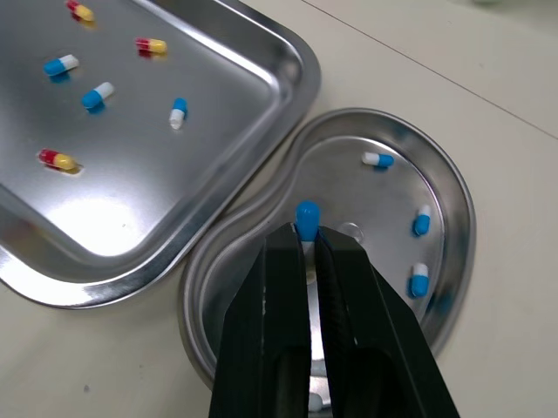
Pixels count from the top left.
Input: Can you tell me whether pixel column 47, row 339 or the blue-white capsule at column 305, row 217 is closer to the camera?
Output: The blue-white capsule at column 305, row 217.
Input: Which is the closer of the two, pixel column 139, row 232 or pixel column 88, row 291?
Output: Pixel column 88, row 291.
Input: Check which of pixel column 34, row 69 and pixel column 318, row 28 is farther from the camera.
Output: Pixel column 318, row 28.
Input: Not the pixel distance, the real one: how far is the blue-white capsule at column 305, row 217 from pixel column 318, row 28?
Output: 9 inches.
Input: What depth does the camera see pixel column 363, row 190 at?
Output: 8 inches.
Input: In this photo, does pixel column 429, row 215 lie less than 10 inches from the point the shot was taken from?
Output: Yes.
Input: how far pixel column 429, row 215 from pixel column 88, row 291
Output: 7 inches.
